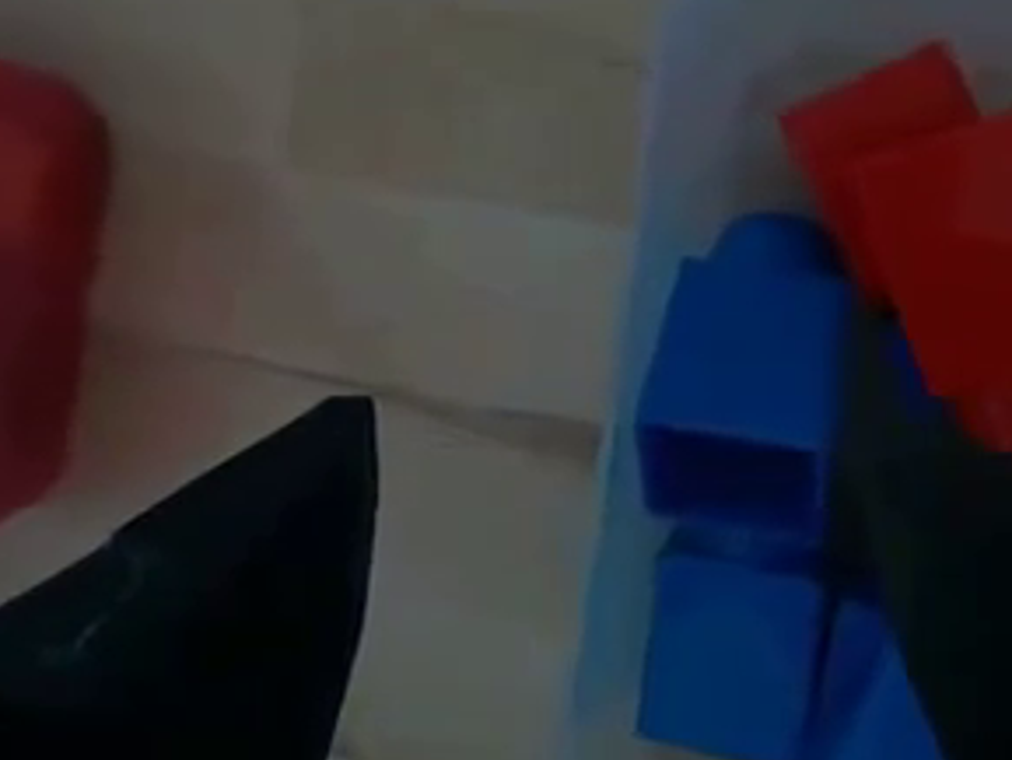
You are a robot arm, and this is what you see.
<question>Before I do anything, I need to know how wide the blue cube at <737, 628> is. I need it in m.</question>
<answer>0.029 metres</answer>
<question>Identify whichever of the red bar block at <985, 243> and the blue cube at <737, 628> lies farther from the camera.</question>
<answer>The blue cube</answer>
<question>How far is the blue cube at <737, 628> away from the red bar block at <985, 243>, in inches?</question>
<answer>3.4 inches</answer>
